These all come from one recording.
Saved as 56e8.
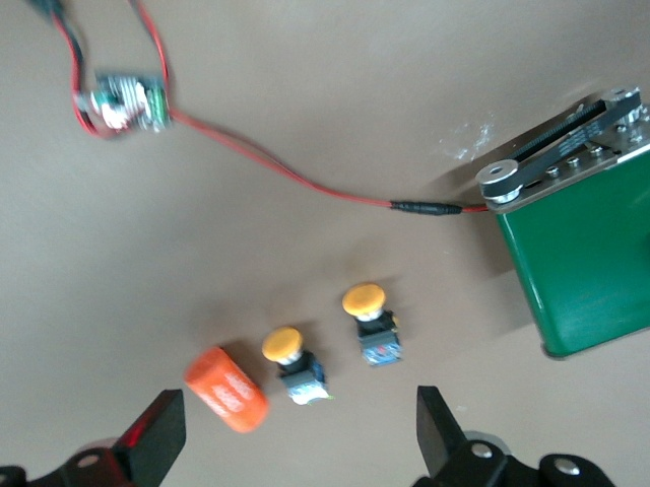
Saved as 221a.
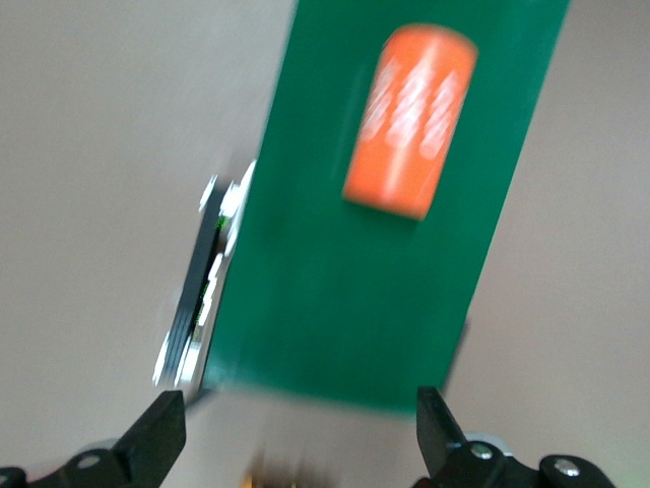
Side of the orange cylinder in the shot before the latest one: left.
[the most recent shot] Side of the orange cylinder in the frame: right.
